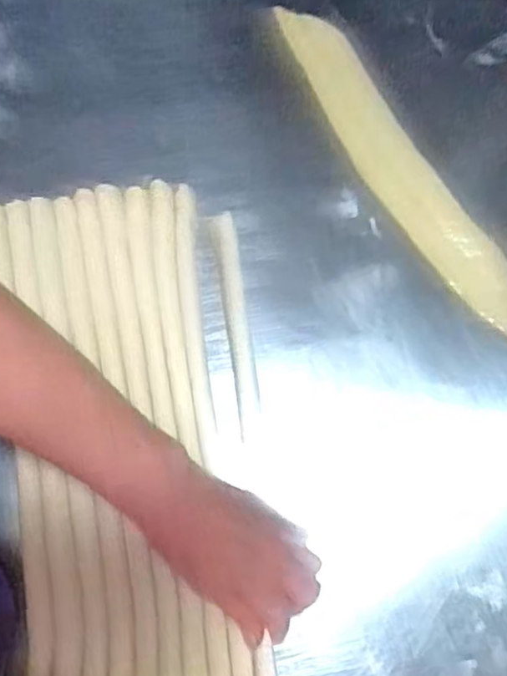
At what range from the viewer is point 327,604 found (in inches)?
17.43

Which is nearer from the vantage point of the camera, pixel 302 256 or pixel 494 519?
pixel 494 519

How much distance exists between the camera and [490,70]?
1.908ft

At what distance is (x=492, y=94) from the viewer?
1.886ft

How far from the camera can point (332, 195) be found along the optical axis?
536mm

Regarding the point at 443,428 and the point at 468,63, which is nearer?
the point at 443,428

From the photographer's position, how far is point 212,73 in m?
0.58

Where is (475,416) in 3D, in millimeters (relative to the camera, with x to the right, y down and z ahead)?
(179, 63, 491)

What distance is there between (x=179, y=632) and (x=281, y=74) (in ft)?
1.56

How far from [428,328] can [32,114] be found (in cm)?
40.1

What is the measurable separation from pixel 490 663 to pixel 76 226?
46.2 centimetres

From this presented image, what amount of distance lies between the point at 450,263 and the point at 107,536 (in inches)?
13.56

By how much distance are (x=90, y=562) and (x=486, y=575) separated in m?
0.29

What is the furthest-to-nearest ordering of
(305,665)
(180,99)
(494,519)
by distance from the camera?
(180,99) → (494,519) → (305,665)

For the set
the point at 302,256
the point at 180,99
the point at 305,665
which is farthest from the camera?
the point at 180,99

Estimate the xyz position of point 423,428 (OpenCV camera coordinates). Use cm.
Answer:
(13.7, 7.3, 48.9)

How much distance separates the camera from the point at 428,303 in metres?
0.51

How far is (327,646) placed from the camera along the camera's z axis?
16.91 inches

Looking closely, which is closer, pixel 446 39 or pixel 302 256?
pixel 302 256

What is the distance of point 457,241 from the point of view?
511 millimetres

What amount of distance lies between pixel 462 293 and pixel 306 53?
26.1 centimetres

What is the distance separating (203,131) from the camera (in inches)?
21.69

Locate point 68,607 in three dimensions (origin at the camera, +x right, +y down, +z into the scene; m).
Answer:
(-0.128, 0.186, 0.409)
